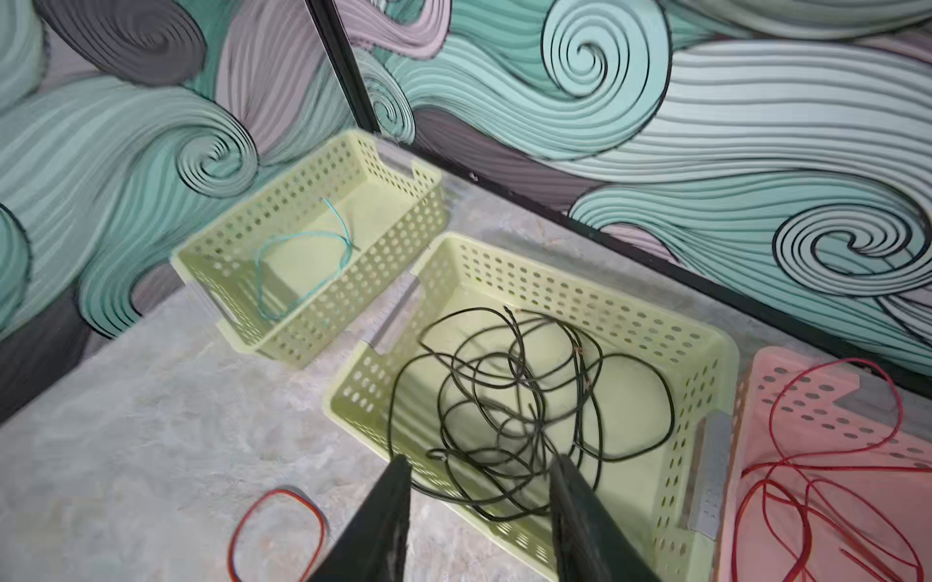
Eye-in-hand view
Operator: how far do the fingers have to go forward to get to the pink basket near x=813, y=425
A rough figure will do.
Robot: 0.15 m
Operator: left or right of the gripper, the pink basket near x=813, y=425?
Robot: right
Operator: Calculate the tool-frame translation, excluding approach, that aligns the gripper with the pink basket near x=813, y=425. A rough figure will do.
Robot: right 0.31 m / down 0.15 m
